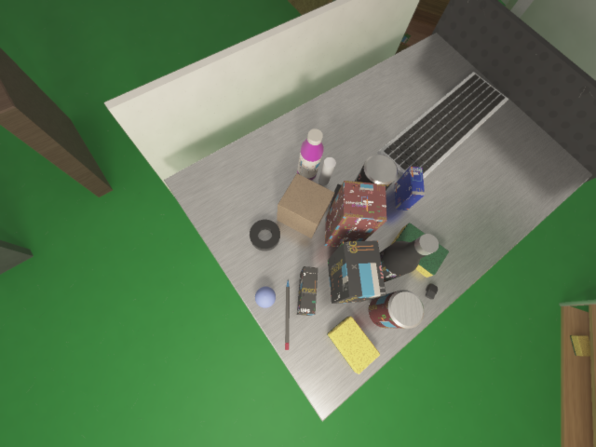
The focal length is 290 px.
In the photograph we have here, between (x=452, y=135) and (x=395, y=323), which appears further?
(x=452, y=135)

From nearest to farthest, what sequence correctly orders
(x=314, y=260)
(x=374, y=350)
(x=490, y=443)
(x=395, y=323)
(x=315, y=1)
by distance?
(x=395, y=323) < (x=374, y=350) < (x=314, y=260) < (x=490, y=443) < (x=315, y=1)

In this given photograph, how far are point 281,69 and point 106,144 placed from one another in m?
1.177

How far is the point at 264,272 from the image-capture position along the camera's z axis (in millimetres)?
637

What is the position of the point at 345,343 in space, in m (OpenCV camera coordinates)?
(0.093, 0.236, 0.574)

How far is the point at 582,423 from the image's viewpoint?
4.089 ft

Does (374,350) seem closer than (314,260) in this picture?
Yes

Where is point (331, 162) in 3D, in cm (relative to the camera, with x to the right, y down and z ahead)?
(7.3, -13.5, 64.3)

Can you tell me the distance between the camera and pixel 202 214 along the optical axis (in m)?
0.669

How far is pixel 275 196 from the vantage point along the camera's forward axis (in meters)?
0.698

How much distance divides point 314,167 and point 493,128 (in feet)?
1.828

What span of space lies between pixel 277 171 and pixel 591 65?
2.418 m

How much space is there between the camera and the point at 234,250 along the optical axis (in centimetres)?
64.7

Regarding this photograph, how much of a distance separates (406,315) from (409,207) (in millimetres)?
281

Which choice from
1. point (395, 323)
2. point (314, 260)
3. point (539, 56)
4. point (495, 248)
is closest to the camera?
point (395, 323)

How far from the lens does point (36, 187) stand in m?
1.403

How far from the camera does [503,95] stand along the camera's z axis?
0.850 metres

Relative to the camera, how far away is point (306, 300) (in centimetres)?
55.1

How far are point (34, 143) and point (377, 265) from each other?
3.991ft

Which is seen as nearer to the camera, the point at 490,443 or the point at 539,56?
the point at 539,56

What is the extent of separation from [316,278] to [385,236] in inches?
8.82

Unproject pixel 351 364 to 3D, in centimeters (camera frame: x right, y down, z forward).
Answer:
(10.4, 27.3, 56.4)

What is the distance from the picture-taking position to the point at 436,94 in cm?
84.8
